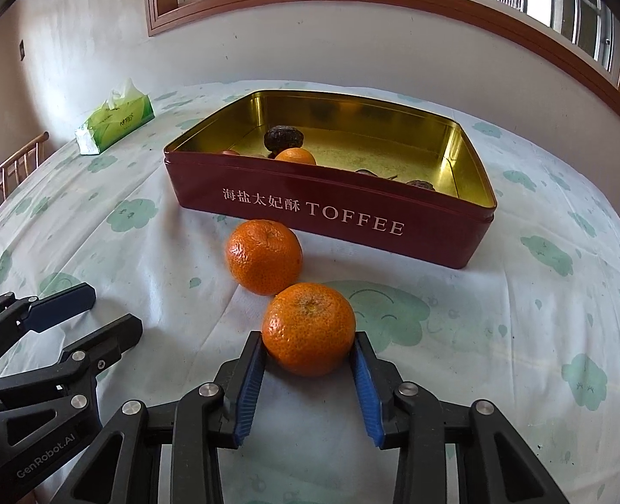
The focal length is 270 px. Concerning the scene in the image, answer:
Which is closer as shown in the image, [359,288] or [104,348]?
[104,348]

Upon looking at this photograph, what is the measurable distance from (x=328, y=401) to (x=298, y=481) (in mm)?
41

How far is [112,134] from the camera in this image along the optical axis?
0.316 meters

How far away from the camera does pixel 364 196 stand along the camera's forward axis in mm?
145

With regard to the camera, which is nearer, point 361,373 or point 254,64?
point 361,373

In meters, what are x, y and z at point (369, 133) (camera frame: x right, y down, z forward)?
(0.070, -0.139, 0.284)

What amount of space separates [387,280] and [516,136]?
502mm

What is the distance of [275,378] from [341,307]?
0.047 meters

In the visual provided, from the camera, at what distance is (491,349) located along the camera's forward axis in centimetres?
12.0

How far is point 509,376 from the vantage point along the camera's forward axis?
0.107 metres

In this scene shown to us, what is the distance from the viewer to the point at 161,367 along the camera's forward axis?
0.369 feet

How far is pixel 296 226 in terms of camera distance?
0.587ft

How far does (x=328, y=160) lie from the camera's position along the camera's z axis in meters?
0.247

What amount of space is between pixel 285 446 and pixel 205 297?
3.62 inches

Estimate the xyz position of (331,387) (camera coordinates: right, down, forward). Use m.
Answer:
(0.010, 0.062, 0.112)

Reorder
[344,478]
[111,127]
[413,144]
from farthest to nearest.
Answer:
[111,127] → [413,144] → [344,478]

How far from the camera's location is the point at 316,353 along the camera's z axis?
97 mm
